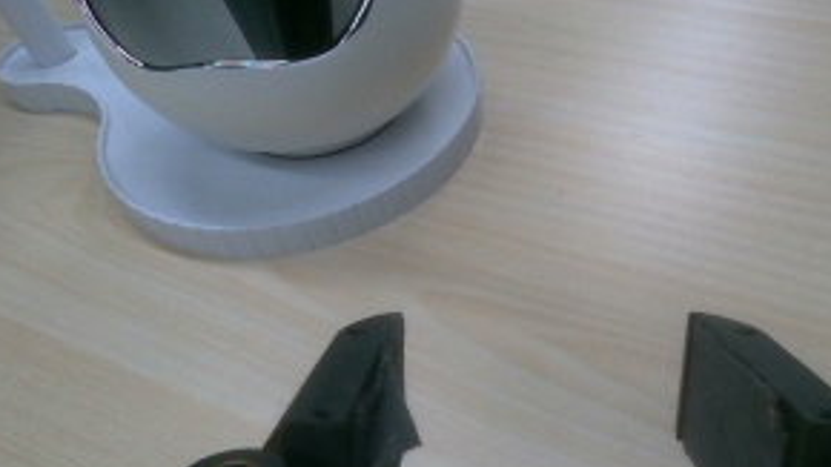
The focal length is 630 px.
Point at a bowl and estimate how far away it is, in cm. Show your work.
Location: (279, 61)
Endpoints: (110, 65), (436, 65)
Apparent size = 436 - 110 = 326 px
Physical size ~ 10.5 cm
Depth = focal length * physical size / apparent size = 630 * 10.5 / 326 = 20.3 cm
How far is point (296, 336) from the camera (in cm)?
20.8
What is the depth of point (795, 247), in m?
0.210
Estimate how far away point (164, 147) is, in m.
0.256
